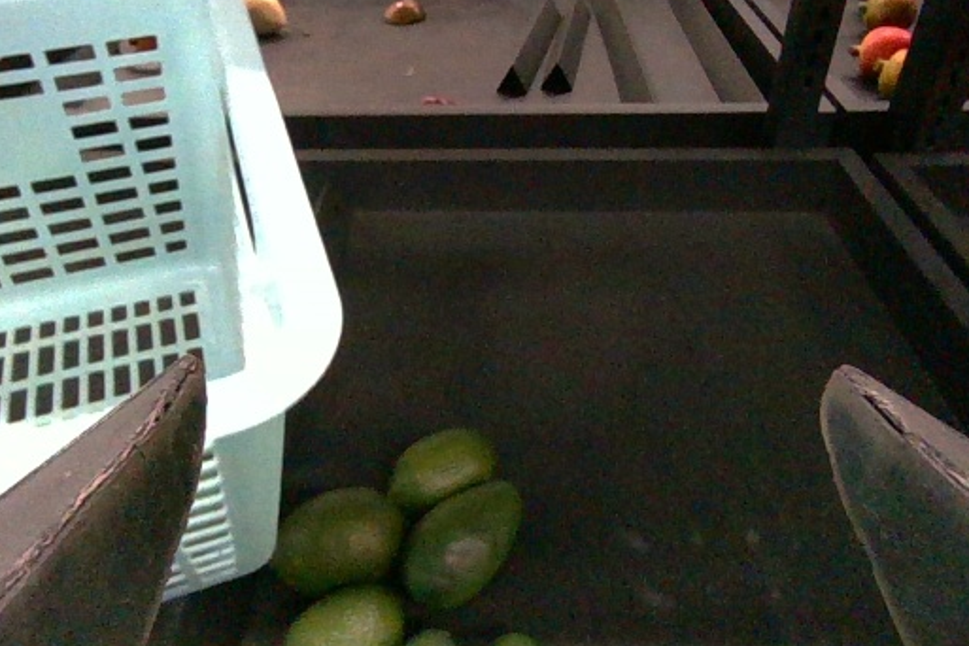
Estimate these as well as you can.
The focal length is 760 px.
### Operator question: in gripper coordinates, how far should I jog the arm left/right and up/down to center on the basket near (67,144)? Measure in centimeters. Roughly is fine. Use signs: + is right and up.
[-22, -10]

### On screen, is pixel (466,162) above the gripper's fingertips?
yes

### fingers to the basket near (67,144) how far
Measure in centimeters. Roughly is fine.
38

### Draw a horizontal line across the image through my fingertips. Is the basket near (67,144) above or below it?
above

